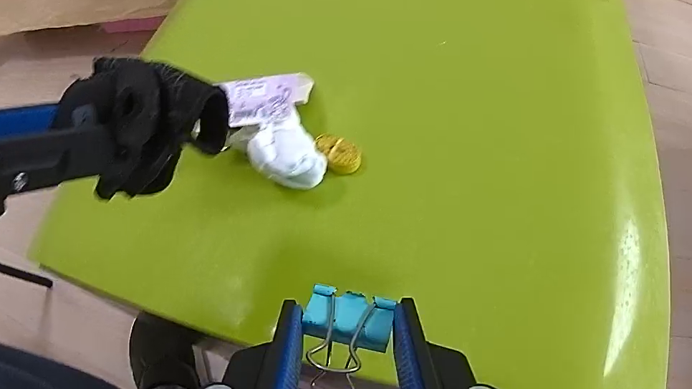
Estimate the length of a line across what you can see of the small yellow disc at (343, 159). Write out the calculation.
Physical span ≈ 2.7 cm
Endpoints: (332, 135), (350, 174)
Span in pixels = √((350 - 332)² + (174 - 135)²) = 43 px
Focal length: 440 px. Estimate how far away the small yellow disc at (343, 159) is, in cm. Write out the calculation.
Depth = focal length · physical span / span in pixels = 440 · 2.7 / 43 = 27.6 cm
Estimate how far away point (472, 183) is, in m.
0.264
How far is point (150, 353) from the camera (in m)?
0.562
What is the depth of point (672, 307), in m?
0.542
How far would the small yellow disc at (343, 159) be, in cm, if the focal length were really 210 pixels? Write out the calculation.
Depth = focal length · physical span / span in pixels = 210 · 2.7 / 43 = 13.2 cm
